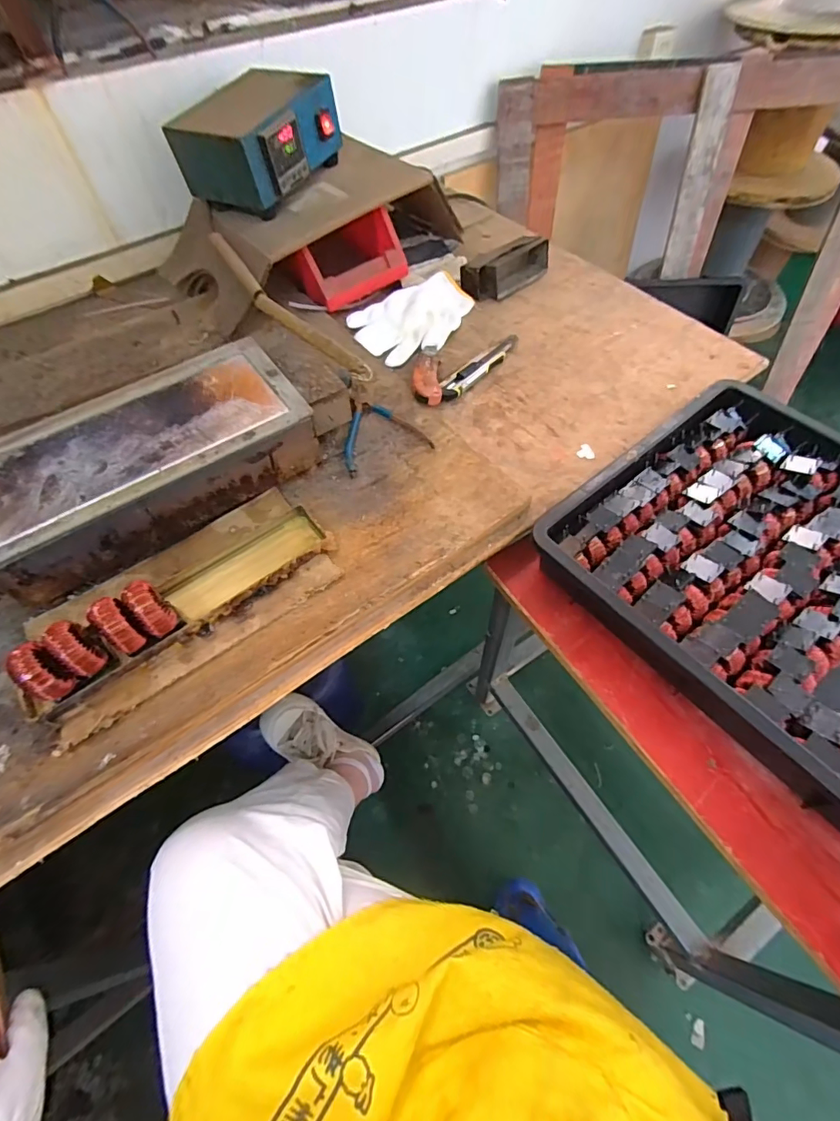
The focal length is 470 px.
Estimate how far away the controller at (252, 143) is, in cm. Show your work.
Edges: (164, 134), (342, 135)
Real span parallel to the image plane ≈ 26.1 cm
Span in the image = √((342 − 164)² + (135 − 134)²) = 178 px
Depth = focal length × real span ÷ span in the image = 470 × 26.1 ÷ 178 = 68.9 cm
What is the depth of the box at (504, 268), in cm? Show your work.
Edges: (461, 287), (548, 247)
Real span parallel to the image plane ≈ 15.8 cm
Span in the image = √((548 − 461)² + (287 − 247)²) = 96 px
Depth = focal length × real span ÷ span in the image = 470 × 15.8 ÷ 96 = 77.4 cm
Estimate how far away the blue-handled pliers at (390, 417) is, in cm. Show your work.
Edges: (343, 445), (435, 444)
Real span parallel to the image plane ≈ 11.6 cm
Span in the image = √((435 − 343)² + (445 − 444)²) = 92 px
Depth = focal length × real span ÷ span in the image = 470 × 11.6 ÷ 92 = 59.3 cm
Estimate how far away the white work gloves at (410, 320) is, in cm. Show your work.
Edges: (364, 348), (469, 295)
Real span parallel to the image plane ≈ 18.4 cm
Span in the image = √((469 − 364)² + (348 − 295)²) = 118 px
Depth = focal length × real span ÷ span in the image = 470 × 18.4 ÷ 118 = 73.3 cm
